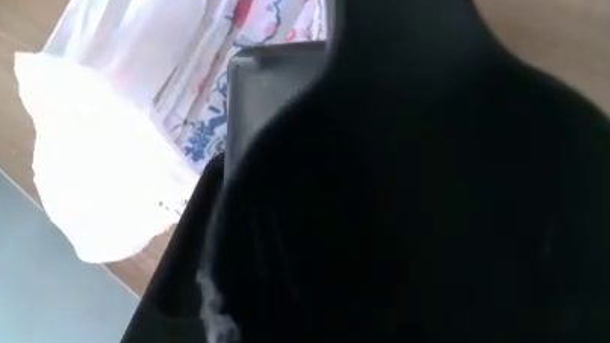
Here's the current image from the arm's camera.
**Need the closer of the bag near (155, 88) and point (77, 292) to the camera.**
bag near (155, 88)

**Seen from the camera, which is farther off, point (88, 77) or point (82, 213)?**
point (88, 77)

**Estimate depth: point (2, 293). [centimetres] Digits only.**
143.6

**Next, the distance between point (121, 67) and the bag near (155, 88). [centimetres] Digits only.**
3.5

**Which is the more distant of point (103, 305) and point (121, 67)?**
point (103, 305)

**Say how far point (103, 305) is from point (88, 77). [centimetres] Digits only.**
104.4

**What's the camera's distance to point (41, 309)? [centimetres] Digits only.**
136.7

